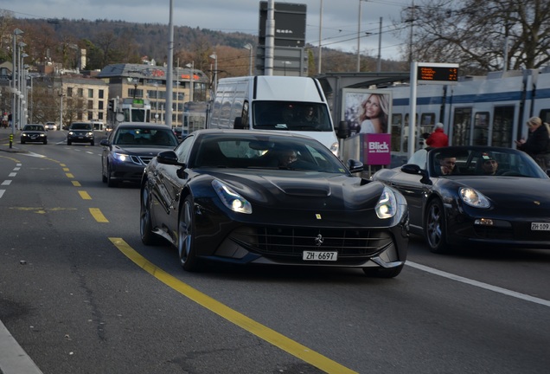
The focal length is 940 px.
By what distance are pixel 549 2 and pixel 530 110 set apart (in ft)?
53.8

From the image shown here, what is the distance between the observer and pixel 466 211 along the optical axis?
1052 centimetres

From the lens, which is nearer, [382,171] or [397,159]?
[382,171]

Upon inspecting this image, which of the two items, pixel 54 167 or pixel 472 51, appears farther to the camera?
pixel 472 51

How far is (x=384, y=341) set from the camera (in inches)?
222

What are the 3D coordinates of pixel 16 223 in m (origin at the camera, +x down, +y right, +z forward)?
(0.48, -3.35, 12.16)

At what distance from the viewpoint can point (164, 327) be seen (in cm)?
581

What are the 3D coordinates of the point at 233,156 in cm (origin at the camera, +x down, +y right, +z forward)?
(-30, -40, 902)

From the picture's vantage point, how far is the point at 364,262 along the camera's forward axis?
25.8ft

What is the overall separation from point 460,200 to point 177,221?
3.58m

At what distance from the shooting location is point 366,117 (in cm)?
2806

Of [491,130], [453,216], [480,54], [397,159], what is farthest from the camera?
[480,54]

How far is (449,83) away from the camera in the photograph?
69.3 feet

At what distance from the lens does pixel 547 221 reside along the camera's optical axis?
1023 cm

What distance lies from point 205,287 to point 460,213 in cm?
417

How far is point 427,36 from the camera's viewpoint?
44.1m

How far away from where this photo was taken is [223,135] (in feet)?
30.7

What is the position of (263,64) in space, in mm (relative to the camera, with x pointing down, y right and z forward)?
(-3806, -363, 29172)

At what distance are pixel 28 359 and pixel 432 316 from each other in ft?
9.68

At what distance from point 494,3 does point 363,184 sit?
111 ft

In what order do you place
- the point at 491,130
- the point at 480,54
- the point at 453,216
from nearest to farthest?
the point at 453,216 < the point at 491,130 < the point at 480,54

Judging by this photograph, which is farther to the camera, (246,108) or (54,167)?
(54,167)

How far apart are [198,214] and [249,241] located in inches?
21.9
